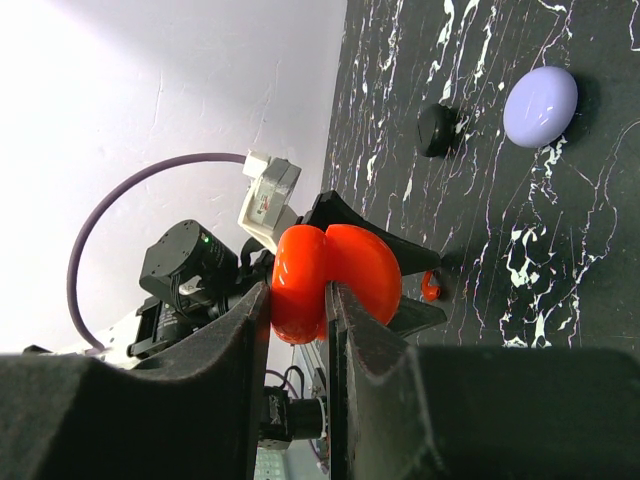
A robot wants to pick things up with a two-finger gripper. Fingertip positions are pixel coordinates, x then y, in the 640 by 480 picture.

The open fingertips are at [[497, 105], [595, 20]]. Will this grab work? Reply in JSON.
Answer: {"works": false, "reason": "slips"}

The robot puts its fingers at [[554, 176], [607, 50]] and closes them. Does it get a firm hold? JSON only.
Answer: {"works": false, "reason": "slips"}

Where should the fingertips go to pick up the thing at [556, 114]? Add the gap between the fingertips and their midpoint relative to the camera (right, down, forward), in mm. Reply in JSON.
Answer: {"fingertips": [[526, 164], [573, 50]], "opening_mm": 71, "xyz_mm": [145, -85, 248]}

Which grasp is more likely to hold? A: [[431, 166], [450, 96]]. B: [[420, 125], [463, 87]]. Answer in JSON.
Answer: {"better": "A", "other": "slips"}

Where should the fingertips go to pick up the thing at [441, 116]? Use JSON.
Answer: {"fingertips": [[430, 168], [449, 93]]}

